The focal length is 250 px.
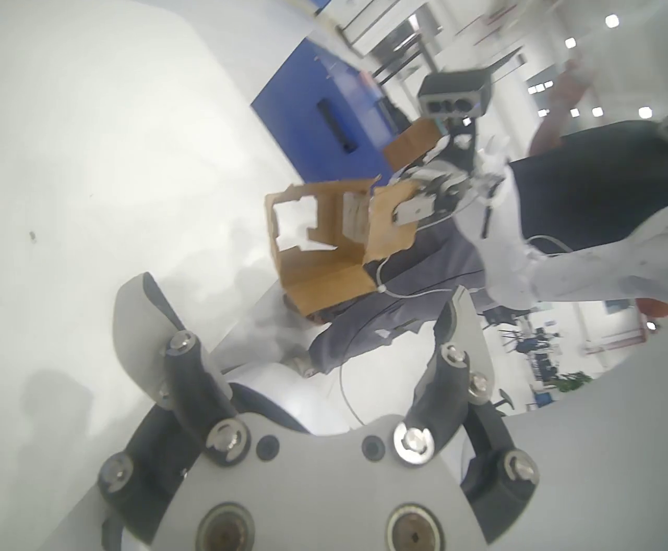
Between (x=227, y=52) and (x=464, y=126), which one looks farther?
(x=227, y=52)

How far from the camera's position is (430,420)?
6.6cm

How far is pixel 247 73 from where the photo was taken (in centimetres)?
195.0

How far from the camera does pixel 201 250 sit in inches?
14.14

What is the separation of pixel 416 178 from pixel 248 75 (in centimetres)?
235.5

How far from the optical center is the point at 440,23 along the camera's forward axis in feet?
15.056

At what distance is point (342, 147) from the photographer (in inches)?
25.17

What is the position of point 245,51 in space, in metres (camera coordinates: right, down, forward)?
(-0.687, -1.931, 2.052)

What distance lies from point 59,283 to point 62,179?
0.404 feet

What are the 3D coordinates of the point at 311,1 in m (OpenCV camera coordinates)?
(-0.206, -4.404, 3.714)

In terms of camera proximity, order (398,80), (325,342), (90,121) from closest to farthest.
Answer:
(90,121) < (325,342) < (398,80)

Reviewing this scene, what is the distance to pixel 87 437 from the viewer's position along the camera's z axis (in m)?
0.203

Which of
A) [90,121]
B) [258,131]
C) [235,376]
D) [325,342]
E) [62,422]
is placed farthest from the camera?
[325,342]

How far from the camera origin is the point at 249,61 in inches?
80.58

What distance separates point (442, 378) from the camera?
7.7cm

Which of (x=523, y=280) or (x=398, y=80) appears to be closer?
(x=523, y=280)

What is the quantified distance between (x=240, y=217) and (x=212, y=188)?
6.4 centimetres

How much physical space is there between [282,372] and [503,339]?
603.7 cm

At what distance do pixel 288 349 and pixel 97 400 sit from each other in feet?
3.285

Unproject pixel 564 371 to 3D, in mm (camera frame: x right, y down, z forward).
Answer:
(5380, 2166, 5253)

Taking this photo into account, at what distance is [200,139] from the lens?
43.5 centimetres

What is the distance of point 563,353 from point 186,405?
24.785 feet
